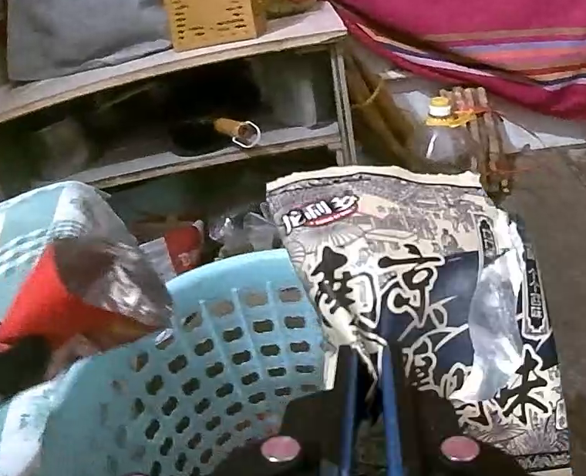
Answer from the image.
> how far away is point (x=473, y=381) from point (x=375, y=212)
In inches, please. Answer in JSON.
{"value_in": 2.6}
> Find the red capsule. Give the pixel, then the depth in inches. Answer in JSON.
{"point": null, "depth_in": null}
